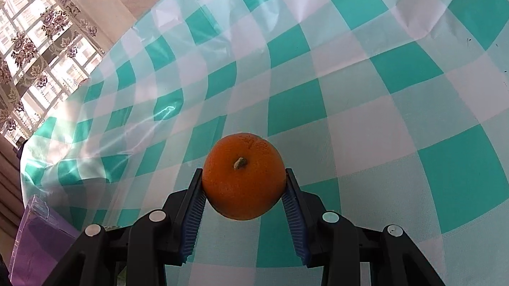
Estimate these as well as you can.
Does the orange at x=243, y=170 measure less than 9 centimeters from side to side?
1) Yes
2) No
1)
